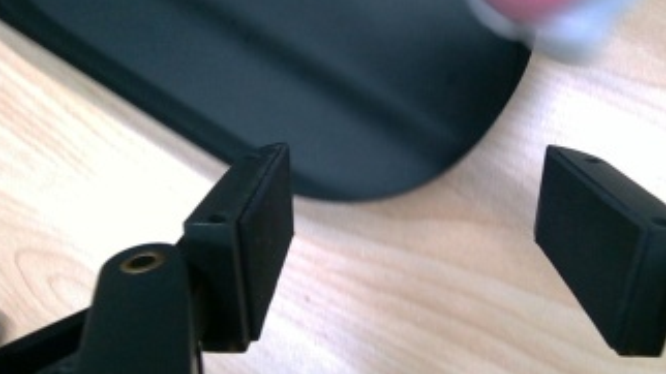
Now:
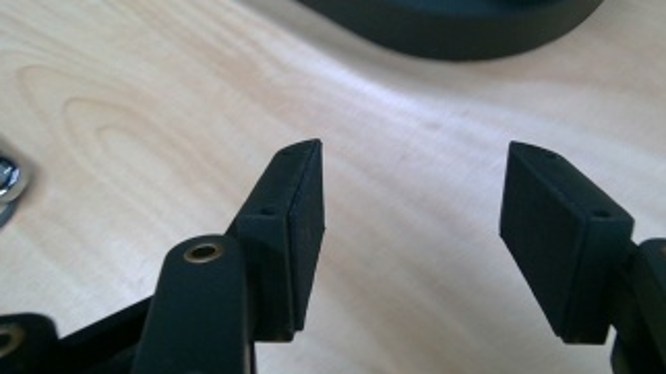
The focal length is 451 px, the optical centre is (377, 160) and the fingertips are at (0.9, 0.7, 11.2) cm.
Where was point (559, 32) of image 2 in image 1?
[448, 162]
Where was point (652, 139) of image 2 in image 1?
[521, 274]
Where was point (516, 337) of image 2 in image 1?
out of view
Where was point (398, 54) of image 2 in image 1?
[299, 198]
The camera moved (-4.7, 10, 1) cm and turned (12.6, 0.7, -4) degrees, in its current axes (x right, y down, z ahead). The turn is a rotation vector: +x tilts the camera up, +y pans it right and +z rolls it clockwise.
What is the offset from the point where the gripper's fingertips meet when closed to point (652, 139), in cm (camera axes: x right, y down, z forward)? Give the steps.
Match in image 1: (521, 274)
Lens distortion: small
Without the rotation = (521, 274) rotated by (-12.6, -0.7, 4) degrees = (515, 398)
Shift in y = 398 − 139 = 259 px
Pixels from centre = 398 − 160 = 238 px
Depth = (focal length × move down − pixels from centre × move ahead) / shift = (451 × 10 − 238 × 1) / 259 = (4510 − 238) / 259 = 4272 / 259 = 16.5 cm
Right of the camera = (x − centre x) × depth / focal length = (652 − 377) × 16.5 / 451 = 10.1 cm
Down from the camera = (y − centre y) × depth / focal length = (139 − 160) × 16.5 / 451 = -0.8 cm
Offset = (right, down, depth) − fingertips = (10.1, -0.8, 16.5) − (0.9, 0.7, 11.2) = (9.2, -1.5, 5.3) cm
If I closed now, would that point be between the fingertips? no
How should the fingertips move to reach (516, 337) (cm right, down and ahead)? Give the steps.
Match in image 1: out of view, so can't triangulate
Estimated depth ≈ 14.3 cm
Right of the camera = (x − centre x) × depth / focal length = (516 − 377) × 14.3 / 451 = 4.4 cm
Down from the camera = (y − centre y) × depth / focal length = (337 − 160) × 14.3 / 451 = 5.6 cm
Offset = (right, down, depth) − fingertips = (4.4, 5.6, 14.3) − (0.9, 0.7, 11.2) = (3.5, 4.9, 3.1) cm
If I closed now, would that point be between the fingertips? no
